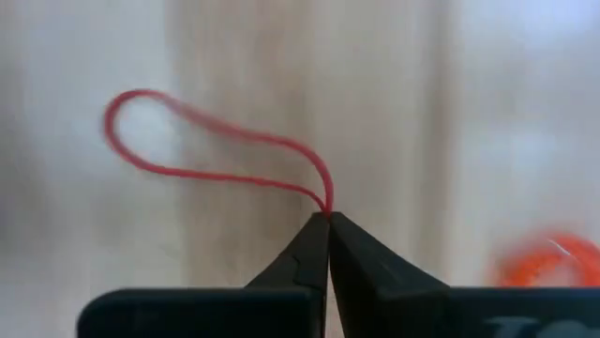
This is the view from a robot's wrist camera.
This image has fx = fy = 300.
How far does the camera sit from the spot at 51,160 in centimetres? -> 9.7 centimeters
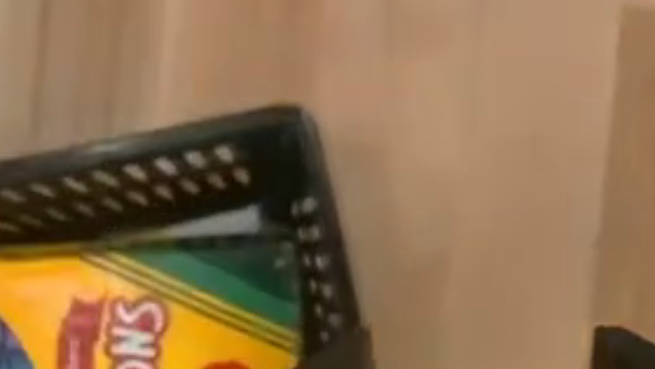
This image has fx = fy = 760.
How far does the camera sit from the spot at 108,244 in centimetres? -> 18.9 centimeters
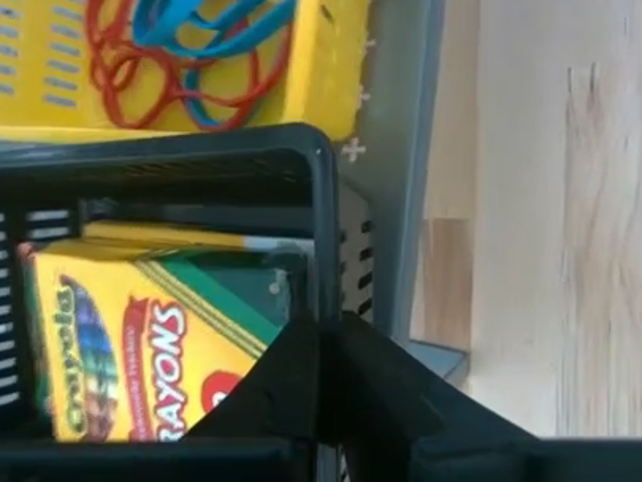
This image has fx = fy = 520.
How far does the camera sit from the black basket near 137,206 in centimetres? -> 17.1 centimeters
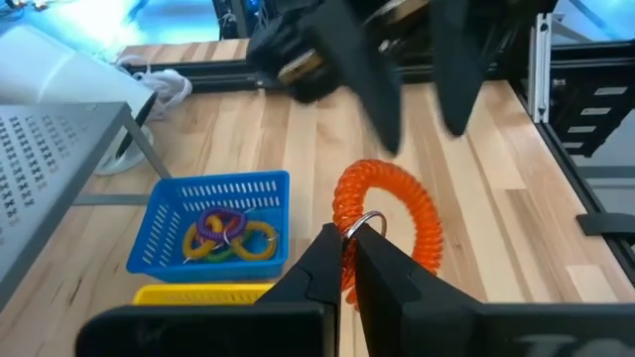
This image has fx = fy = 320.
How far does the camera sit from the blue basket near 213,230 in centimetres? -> 34.9 centimeters
